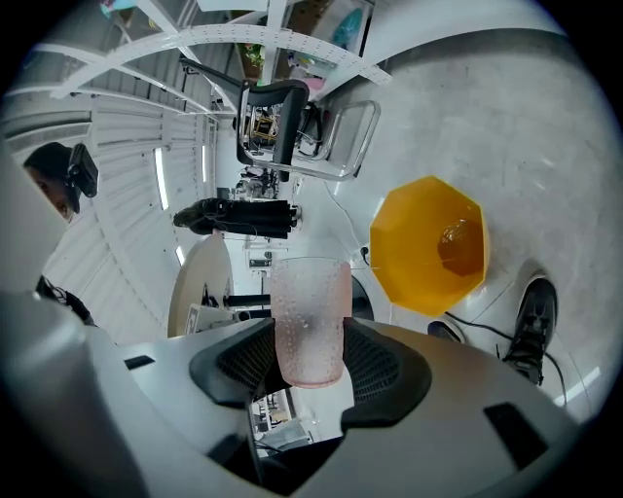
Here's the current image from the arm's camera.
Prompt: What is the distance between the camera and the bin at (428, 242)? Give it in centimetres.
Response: about 32.5 centimetres

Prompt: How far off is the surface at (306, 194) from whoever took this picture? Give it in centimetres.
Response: about 175.5 centimetres

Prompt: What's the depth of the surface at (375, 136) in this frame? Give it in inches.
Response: about 25.0 inches

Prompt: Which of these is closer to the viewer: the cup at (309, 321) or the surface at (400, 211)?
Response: the cup at (309, 321)

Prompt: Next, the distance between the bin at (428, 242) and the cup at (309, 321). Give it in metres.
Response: about 0.393 metres

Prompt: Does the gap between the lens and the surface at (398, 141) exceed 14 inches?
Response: yes

